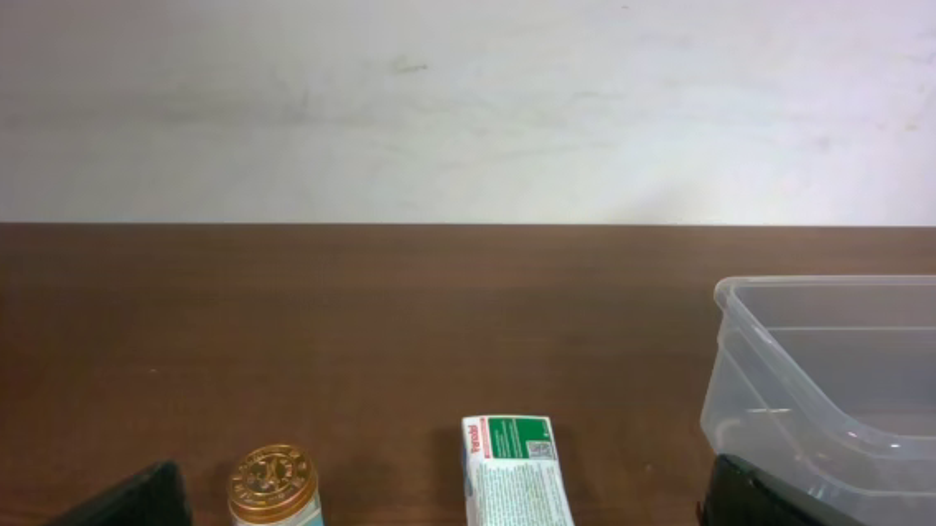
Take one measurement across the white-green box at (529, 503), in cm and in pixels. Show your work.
Actual size ≈ 4.8 cm
Opposite edges: (467, 507), (568, 502)
Apparent size = √((568 - 467)² + (507 - 502)²) = 101 px
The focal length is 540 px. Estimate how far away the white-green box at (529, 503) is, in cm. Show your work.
Distance = focal length · actual size / apparent size = 540 · 4.8 / 101 = 25.7 cm
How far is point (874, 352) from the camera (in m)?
0.332
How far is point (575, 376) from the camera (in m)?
0.388
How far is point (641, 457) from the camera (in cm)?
32.3
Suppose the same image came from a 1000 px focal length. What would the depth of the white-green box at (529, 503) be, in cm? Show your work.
Distance = focal length · actual size / apparent size = 1000 · 4.8 / 101 = 47.5 cm
